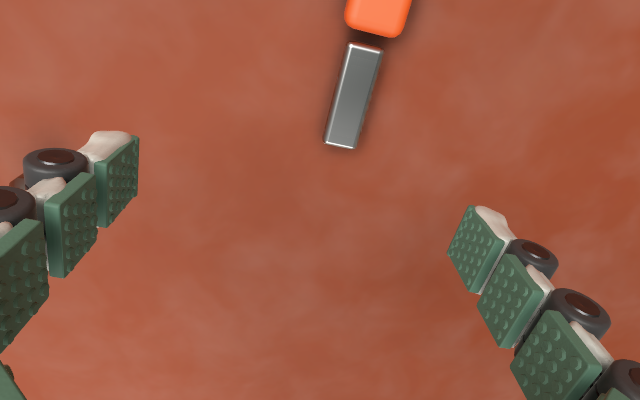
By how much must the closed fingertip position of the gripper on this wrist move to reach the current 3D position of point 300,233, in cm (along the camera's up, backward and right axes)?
(-2.0, -8.7, -0.6)

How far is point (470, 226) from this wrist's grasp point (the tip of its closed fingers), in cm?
5.9

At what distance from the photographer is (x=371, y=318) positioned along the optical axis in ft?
0.883

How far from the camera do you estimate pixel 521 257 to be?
0.412 ft

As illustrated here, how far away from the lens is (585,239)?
245 millimetres

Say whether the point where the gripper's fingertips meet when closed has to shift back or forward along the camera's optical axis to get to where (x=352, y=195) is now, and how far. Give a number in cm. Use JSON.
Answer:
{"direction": "forward", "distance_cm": 7.6}

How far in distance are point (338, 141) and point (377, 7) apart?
62 millimetres

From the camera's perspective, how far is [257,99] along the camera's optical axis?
199 millimetres

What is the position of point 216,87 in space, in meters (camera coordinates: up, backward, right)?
(0.053, -0.196, -0.049)

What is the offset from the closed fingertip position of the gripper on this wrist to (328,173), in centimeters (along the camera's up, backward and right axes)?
(1.3, -6.9, 1.0)

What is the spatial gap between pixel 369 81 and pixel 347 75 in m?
0.010

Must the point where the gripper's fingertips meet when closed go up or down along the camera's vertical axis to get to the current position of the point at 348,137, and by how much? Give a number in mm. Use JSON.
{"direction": "up", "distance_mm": 30}

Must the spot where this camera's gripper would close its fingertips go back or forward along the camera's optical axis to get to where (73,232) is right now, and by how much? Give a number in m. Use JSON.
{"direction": "back", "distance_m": 0.046}

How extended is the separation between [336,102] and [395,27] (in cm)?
4.1

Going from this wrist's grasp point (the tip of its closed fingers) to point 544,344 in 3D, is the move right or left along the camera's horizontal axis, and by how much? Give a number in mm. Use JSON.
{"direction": "right", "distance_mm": 60}

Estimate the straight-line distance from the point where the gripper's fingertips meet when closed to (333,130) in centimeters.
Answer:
6.1

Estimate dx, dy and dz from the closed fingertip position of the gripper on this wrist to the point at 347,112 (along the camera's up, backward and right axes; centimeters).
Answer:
(4.1, -4.6, 1.8)

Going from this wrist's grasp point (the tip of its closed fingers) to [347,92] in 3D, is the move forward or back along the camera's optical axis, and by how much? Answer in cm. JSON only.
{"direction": "forward", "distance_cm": 4.1}

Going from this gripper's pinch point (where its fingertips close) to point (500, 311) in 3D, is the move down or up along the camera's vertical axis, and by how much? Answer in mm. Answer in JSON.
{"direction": "down", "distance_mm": 33}

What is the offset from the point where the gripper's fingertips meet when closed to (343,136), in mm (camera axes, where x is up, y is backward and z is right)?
(30, -51, 16)
